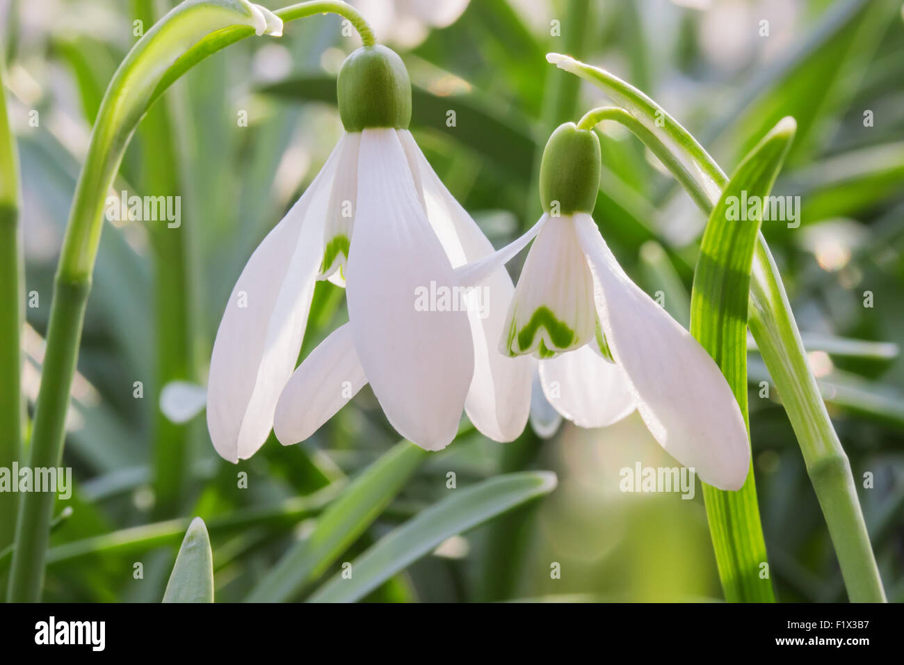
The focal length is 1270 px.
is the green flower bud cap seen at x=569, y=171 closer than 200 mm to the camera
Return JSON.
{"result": true}
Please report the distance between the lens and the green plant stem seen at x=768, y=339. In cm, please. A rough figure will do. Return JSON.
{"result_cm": 9}
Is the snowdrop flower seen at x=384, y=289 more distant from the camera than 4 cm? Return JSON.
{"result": true}
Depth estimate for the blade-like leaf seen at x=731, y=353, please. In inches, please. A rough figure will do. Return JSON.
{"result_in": 3}
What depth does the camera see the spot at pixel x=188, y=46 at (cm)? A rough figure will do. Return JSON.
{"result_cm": 9}
